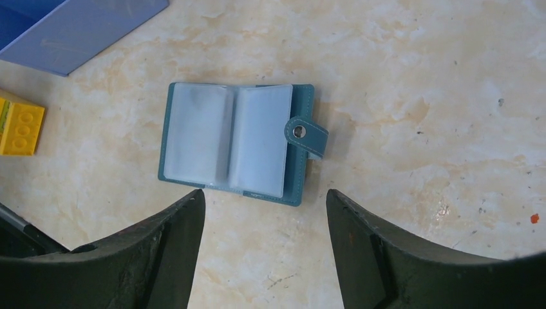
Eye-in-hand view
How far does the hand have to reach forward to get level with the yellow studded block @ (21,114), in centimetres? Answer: Around 16.8 cm to go.
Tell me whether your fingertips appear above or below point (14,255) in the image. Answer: The fingertips appear above point (14,255) in the image.
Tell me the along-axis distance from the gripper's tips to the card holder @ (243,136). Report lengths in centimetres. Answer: Roughly 9.8 cm ahead of the tips.
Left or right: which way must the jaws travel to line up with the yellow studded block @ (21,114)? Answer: Left.
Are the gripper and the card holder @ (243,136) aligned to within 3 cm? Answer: no
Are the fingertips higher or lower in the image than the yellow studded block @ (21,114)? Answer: In the image, the fingertips appear lower than the yellow studded block @ (21,114).
